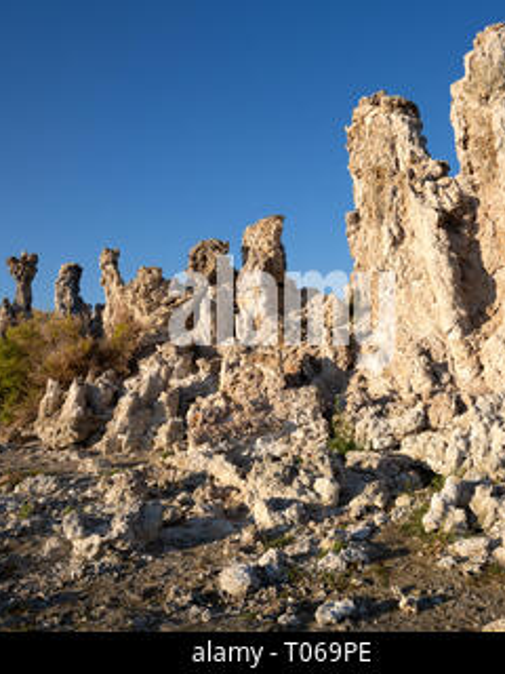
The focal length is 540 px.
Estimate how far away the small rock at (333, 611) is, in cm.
490.6
